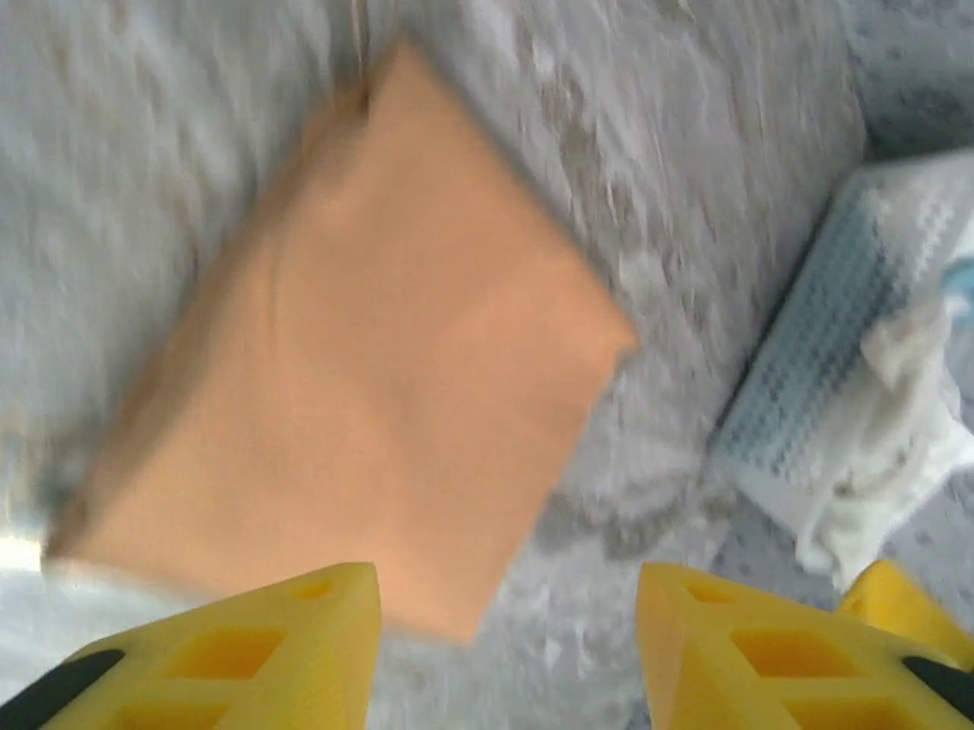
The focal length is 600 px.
Query: How far should I advance the hand so its fingertips are level with the white tub at pixel [830, 358]? Tell me briefly.
Result: It's 13.4 in.
Query: Compute the lateral displacement of the white tub at pixel [830, 358] from the center of the fingertips. Tell me briefly.
Result: It comes to 9.8 in right.
